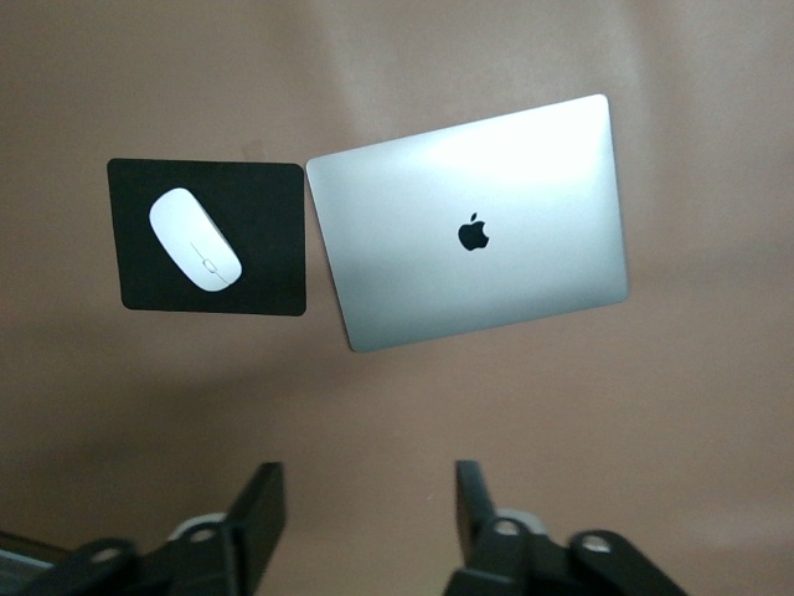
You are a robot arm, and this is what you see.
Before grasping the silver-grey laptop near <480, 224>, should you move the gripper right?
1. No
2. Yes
2. Yes
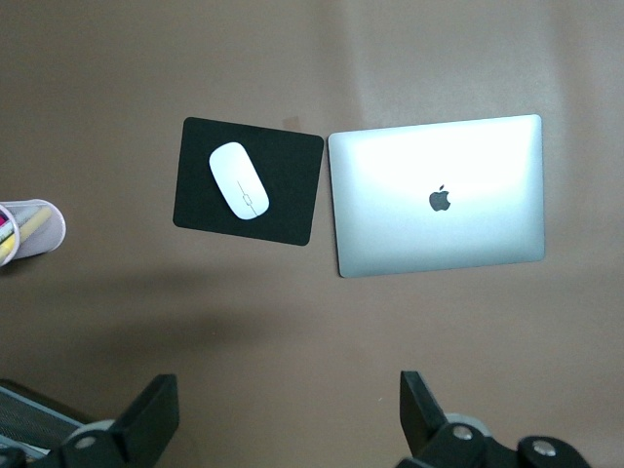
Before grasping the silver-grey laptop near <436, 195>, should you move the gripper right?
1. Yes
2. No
1. Yes
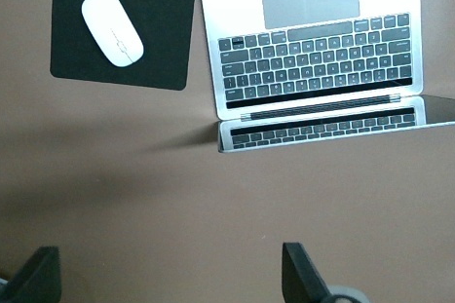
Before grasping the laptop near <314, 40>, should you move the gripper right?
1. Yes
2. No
1. Yes
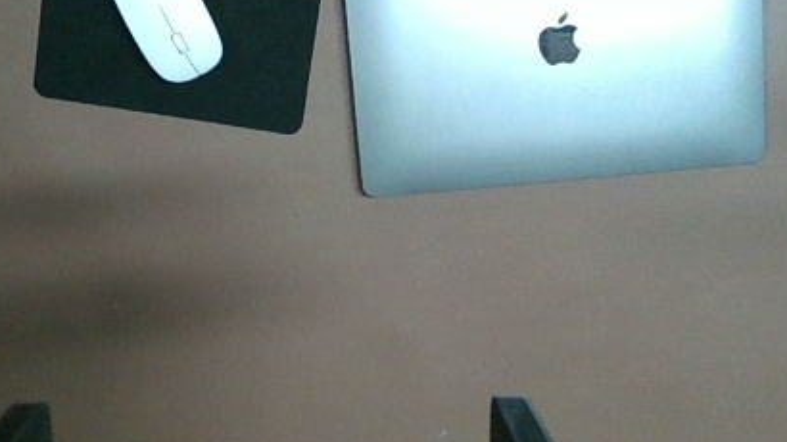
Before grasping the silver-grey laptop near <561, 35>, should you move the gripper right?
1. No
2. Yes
2. Yes
